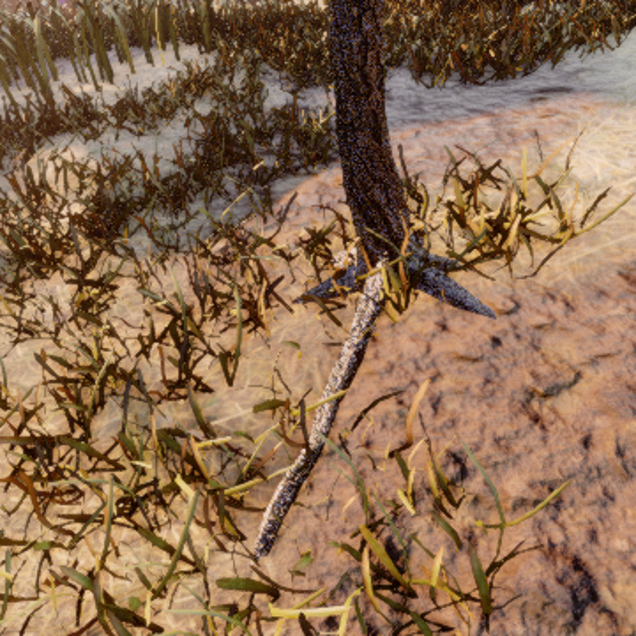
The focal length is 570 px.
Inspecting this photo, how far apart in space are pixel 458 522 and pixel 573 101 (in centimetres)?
394

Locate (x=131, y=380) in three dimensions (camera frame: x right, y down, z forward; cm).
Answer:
(-89, 30, 261)

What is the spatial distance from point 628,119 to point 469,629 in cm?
394

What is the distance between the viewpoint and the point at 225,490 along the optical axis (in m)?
1.98

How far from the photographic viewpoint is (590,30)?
580 cm

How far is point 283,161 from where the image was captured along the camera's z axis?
4888mm

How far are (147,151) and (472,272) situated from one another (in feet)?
12.0

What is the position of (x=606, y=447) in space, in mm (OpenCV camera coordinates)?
(1071, 493, 2149)

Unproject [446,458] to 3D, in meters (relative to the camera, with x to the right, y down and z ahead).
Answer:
(0.50, 0.56, 2.22)

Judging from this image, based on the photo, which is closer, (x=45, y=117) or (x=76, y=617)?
(x=76, y=617)

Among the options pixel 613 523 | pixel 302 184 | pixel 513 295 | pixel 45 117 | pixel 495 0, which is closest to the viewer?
pixel 613 523

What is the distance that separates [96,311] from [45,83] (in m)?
5.06

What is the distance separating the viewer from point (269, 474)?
2.26 m

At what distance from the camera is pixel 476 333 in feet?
9.16

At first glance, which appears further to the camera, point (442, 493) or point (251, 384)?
point (251, 384)

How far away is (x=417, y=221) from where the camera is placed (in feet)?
11.7

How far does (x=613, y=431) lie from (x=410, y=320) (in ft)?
3.54

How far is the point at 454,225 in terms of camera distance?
11.9 feet

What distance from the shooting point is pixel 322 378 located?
8.83 feet

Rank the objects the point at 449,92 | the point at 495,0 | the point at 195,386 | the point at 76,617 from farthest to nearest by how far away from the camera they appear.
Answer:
1. the point at 495,0
2. the point at 449,92
3. the point at 195,386
4. the point at 76,617

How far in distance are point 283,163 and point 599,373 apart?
3.21m

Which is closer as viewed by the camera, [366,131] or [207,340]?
[366,131]

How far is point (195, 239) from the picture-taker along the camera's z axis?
12.1ft
